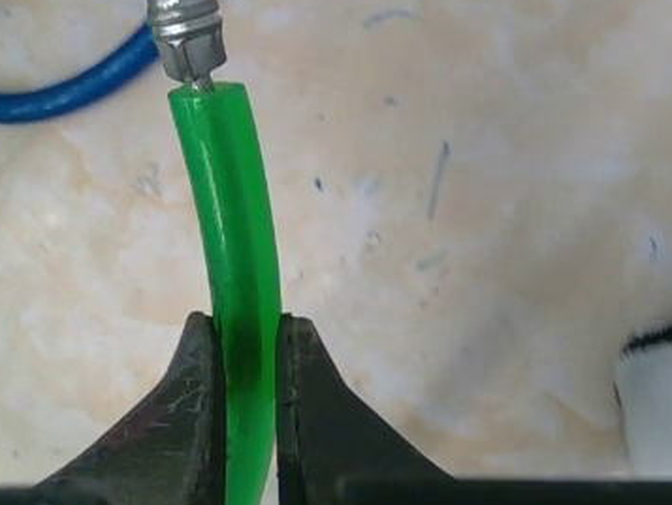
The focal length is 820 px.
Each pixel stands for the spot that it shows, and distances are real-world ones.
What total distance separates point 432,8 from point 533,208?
71mm

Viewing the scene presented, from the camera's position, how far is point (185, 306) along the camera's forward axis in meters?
0.279

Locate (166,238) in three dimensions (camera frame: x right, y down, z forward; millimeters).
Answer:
(-59, -5, 282)

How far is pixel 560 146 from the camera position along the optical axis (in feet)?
0.821

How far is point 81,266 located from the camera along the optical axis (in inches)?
11.40

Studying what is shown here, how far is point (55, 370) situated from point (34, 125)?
91mm

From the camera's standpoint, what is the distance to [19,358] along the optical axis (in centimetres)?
29.5

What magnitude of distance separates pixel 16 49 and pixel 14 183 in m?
0.051

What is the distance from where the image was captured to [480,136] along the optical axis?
25.6 cm

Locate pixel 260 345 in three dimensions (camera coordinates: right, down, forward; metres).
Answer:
(-0.012, 0.015, 0.130)

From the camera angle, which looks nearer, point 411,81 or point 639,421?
point 639,421

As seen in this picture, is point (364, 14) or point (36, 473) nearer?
point (364, 14)

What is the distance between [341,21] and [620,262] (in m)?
0.116

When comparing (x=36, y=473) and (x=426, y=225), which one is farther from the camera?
(x=36, y=473)

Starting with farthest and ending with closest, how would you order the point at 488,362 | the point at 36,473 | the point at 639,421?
the point at 36,473 > the point at 488,362 > the point at 639,421

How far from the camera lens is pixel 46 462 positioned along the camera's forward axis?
11.49 inches

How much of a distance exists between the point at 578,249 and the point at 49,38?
0.201 metres

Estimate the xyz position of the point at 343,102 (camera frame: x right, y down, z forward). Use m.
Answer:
(0.002, -0.049, 0.267)

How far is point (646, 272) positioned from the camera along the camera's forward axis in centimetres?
24.4

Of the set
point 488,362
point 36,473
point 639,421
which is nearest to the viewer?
point 639,421

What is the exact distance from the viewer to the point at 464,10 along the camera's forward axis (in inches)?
10.15

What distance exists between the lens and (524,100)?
0.253 meters

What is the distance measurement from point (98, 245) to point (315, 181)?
0.083m
